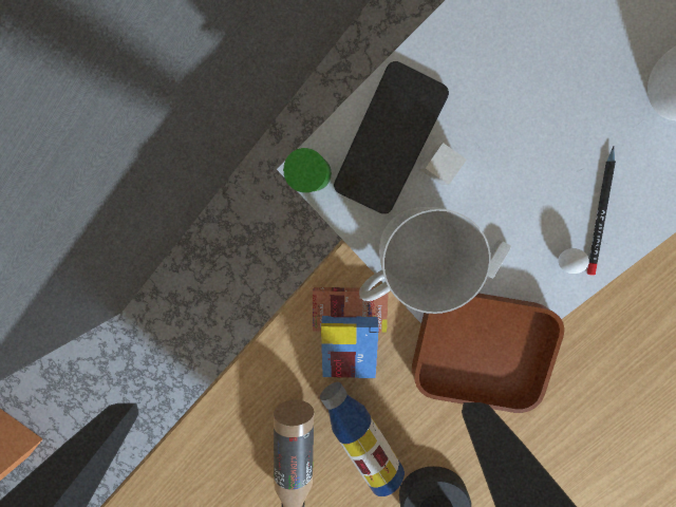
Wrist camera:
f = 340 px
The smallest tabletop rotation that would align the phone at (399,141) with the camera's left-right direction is 65 degrees.
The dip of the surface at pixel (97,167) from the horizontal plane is 90 degrees.
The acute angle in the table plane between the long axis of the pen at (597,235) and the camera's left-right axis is 89 degrees.
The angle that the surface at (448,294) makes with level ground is 88 degrees.
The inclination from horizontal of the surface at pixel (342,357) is 16 degrees.
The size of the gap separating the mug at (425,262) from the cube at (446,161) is 2.6 cm.
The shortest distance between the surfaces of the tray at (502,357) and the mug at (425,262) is 1.1 cm.
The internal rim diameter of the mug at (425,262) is 9.5 cm.
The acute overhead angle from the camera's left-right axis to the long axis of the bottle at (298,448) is 88 degrees.
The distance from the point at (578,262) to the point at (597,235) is 4.5 cm.
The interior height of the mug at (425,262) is 7.7 cm.
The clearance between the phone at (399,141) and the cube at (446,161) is 0.8 cm.
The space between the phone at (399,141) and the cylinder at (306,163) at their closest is 0.5 cm.
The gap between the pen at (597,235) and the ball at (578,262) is 1.2 cm.
